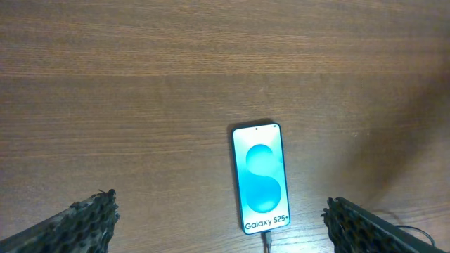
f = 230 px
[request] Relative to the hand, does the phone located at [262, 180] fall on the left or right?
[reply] Right
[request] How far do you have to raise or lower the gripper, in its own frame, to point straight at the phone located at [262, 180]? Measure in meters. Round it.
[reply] Down by 0.14 metres
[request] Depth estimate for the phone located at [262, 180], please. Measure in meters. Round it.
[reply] About 0.33 metres
